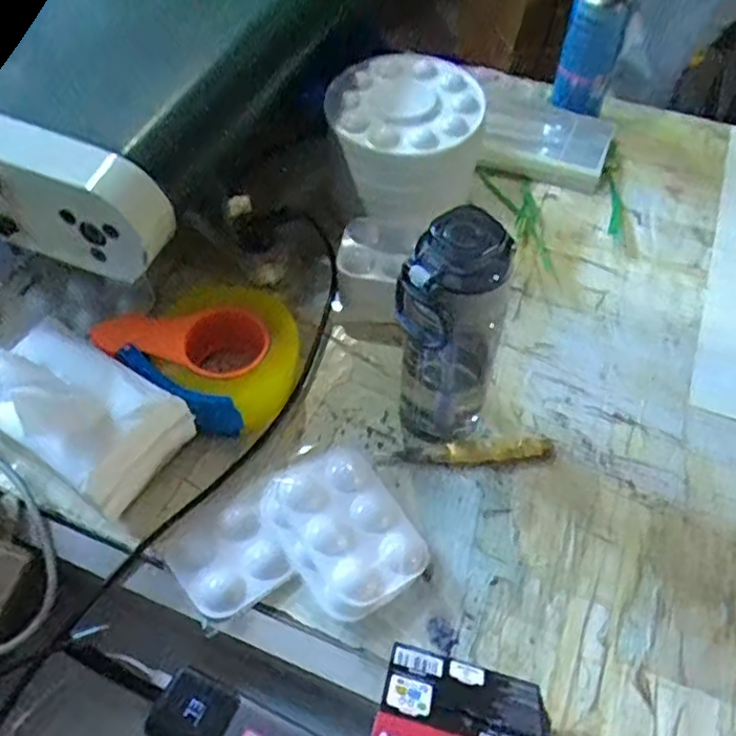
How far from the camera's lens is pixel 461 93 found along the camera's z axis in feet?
2.398

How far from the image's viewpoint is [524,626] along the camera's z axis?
51.7 cm

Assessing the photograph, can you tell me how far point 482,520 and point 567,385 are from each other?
0.542ft

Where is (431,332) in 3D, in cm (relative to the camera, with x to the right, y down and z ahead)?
(4.5, -2.5, 48.6)

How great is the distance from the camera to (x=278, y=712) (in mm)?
507

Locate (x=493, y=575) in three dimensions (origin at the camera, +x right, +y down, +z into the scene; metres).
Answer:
(0.099, 0.164, 0.539)

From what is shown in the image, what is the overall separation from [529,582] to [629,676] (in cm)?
9.3

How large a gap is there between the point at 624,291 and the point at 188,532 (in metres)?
0.502

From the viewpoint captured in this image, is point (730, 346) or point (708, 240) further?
point (708, 240)

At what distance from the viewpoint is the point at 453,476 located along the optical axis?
589 millimetres

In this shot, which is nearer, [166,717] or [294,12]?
[166,717]

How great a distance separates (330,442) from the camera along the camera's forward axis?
60.3 cm

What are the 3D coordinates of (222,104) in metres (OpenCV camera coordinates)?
(-0.149, -0.271, 0.699)

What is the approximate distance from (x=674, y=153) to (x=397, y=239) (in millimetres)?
415

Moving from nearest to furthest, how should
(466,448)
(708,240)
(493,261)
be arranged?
(493,261) < (466,448) < (708,240)

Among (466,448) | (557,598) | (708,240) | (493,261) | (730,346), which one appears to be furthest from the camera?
(708,240)

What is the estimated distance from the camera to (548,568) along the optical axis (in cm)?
54.0

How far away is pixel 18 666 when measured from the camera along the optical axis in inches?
20.33

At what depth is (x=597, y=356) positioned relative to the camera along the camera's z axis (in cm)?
66.8

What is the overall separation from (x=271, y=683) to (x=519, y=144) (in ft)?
2.181

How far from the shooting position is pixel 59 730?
1.705ft

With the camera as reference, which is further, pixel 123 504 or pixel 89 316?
pixel 89 316

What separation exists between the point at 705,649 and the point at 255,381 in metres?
0.418
